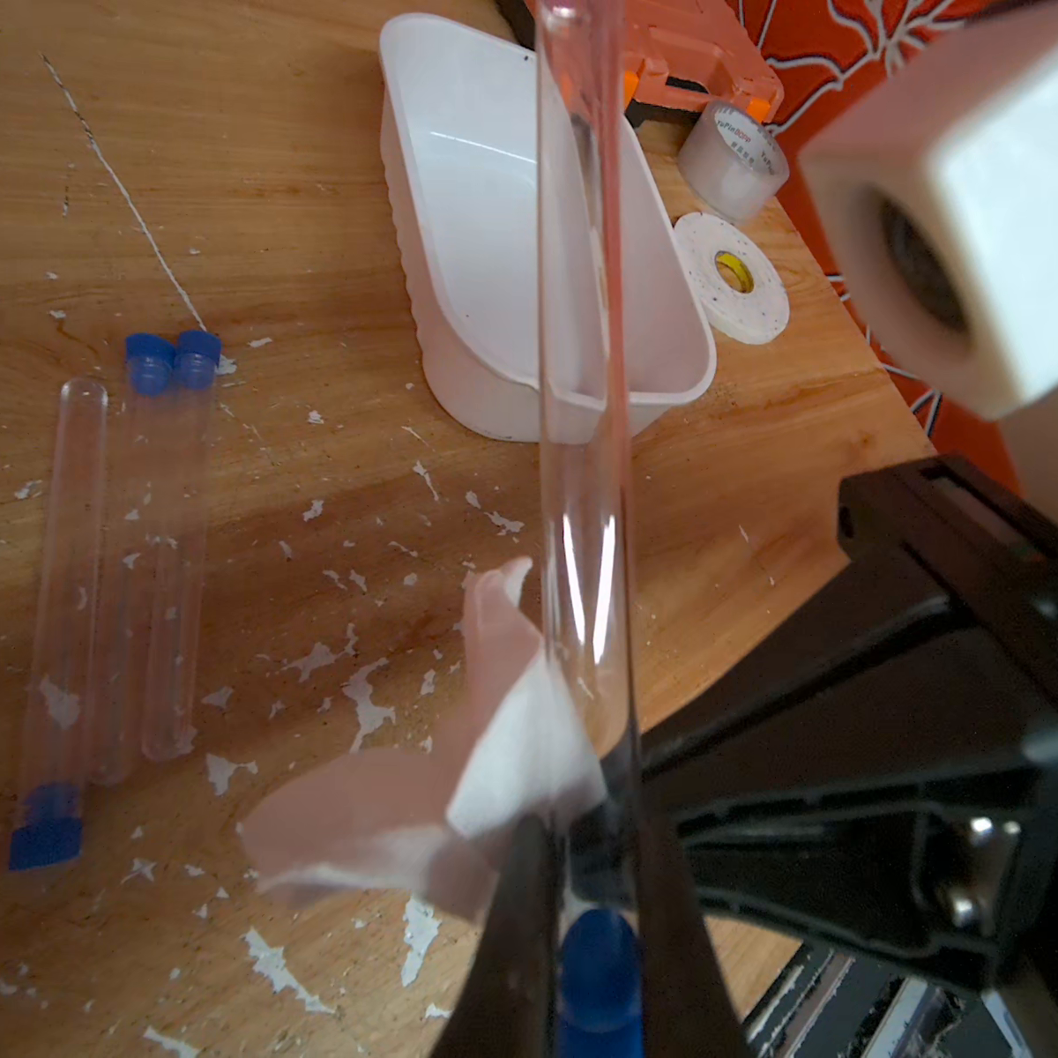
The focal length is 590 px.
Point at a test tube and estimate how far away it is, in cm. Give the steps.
Position in the image: (59, 677)
Opposite edges: (43, 865), (94, 380)
Apparent size = sqrt((94 - 43)**2 + (865 - 380)**2) = 488 px
Real size ~ 16.1 cm
Depth = focal length * real size / apparent size = 590 * 16.1 / 488 = 19.5 cm
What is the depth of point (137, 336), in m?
0.24
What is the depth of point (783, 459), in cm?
44.3
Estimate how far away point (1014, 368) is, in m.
0.06
